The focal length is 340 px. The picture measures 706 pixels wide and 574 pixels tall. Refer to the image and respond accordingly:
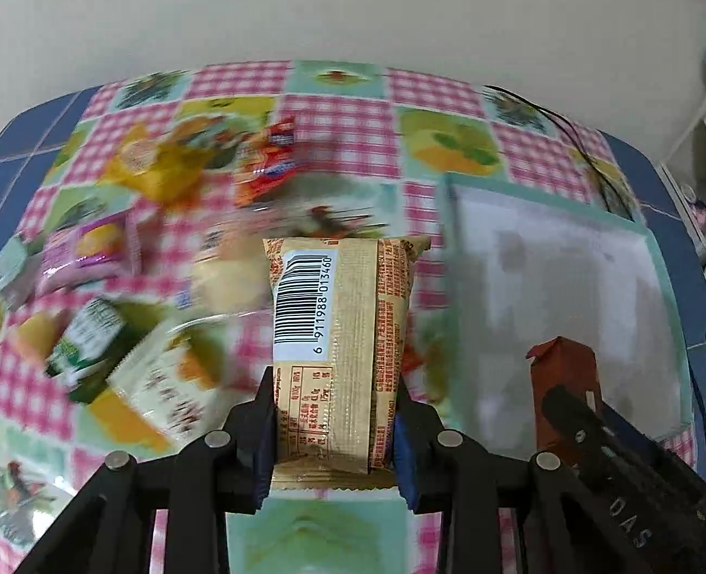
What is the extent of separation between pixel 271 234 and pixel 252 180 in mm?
59

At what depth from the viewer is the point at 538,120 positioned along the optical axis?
1.247 feet

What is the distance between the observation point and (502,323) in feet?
0.791

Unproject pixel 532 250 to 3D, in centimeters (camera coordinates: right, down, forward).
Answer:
(16.5, -3.4, 27.6)

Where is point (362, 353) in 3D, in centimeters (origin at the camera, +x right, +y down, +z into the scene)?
(0.3, 2.0, 9.9)

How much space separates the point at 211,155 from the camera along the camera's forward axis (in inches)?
9.94

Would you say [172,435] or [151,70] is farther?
[151,70]

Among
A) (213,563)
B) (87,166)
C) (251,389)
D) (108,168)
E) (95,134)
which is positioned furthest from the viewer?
(95,134)

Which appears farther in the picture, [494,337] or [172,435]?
[494,337]

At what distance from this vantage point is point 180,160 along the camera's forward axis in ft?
0.770

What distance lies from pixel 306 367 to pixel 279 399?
0.043 ft

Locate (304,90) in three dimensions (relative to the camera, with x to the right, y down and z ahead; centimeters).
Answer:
(-5.2, -22.7, 33.8)

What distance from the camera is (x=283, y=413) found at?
0.092m

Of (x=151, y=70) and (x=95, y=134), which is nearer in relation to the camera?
(x=95, y=134)

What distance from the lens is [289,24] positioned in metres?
0.330

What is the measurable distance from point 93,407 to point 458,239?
31.5 cm

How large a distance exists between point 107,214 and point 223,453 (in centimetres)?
29.2

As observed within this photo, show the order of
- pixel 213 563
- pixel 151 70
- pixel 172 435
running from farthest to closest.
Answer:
pixel 151 70 > pixel 172 435 > pixel 213 563

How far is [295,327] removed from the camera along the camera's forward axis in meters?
0.104

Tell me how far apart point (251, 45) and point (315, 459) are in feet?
1.551

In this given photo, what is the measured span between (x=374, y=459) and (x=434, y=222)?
22.7 centimetres

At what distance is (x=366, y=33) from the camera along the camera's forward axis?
346mm

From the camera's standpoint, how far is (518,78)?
38.7cm
